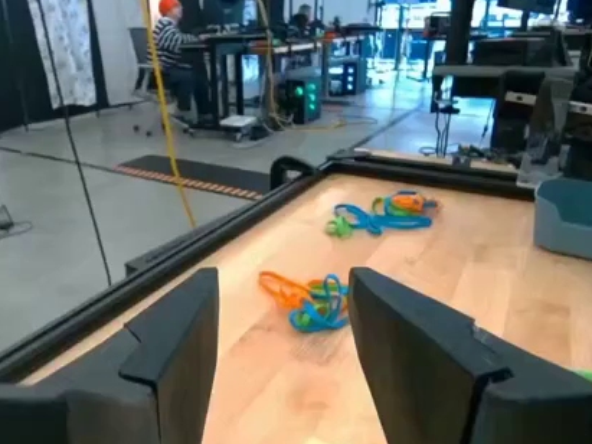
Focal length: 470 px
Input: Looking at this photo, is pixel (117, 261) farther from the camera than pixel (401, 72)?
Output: no
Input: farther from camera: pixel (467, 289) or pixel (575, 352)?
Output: pixel (467, 289)
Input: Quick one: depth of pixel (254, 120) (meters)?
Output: 4.49
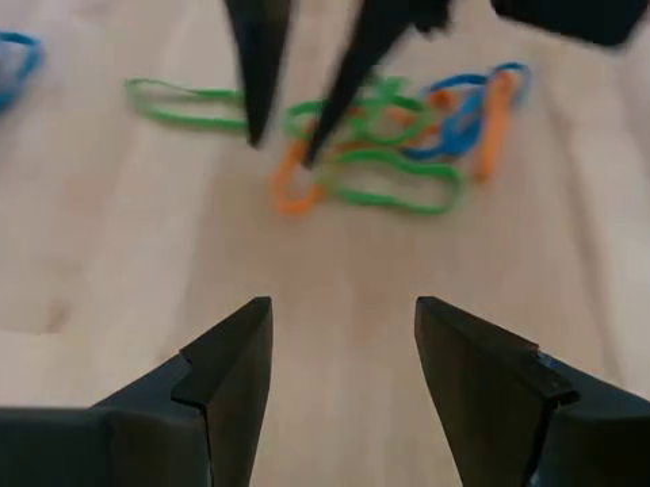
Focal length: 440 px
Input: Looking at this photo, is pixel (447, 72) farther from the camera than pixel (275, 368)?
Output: yes
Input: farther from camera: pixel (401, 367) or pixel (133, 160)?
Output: pixel (133, 160)
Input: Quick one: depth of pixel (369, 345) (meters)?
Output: 0.19
